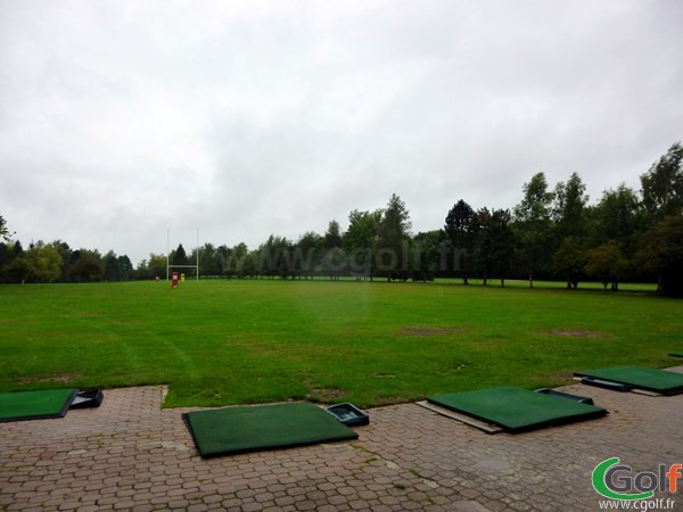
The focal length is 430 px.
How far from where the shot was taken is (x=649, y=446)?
5.33 meters

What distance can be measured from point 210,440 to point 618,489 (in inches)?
175

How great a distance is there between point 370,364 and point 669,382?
6080 millimetres

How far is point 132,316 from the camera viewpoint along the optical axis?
19.5 metres

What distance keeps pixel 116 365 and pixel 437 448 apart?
7.76m

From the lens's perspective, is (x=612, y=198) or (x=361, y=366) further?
(x=612, y=198)

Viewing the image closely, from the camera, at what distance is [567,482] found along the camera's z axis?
4293 millimetres

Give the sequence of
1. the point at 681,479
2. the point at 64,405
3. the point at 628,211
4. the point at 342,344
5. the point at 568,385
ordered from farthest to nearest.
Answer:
1. the point at 628,211
2. the point at 342,344
3. the point at 568,385
4. the point at 64,405
5. the point at 681,479

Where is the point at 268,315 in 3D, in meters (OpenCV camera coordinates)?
(-3.46, 2.82, 20.08)

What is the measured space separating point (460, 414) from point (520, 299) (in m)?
28.5

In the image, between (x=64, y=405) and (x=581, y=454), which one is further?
(x=64, y=405)

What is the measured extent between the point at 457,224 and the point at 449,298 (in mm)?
37394

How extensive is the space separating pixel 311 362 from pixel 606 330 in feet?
41.1

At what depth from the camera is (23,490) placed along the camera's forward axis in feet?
13.1

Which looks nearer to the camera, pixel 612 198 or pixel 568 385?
pixel 568 385

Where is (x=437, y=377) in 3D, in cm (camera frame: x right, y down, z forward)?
(202, 254, 893)

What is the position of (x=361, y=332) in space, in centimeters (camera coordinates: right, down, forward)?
(70, 271, 1502)

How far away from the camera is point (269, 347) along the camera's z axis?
12.0m

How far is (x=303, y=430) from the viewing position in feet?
18.5

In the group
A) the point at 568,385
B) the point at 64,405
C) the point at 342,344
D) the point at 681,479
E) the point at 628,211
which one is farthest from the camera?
the point at 628,211

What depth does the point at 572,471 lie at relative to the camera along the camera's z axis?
4.57 m

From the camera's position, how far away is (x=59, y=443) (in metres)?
5.21

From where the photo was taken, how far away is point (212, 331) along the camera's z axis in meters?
15.0
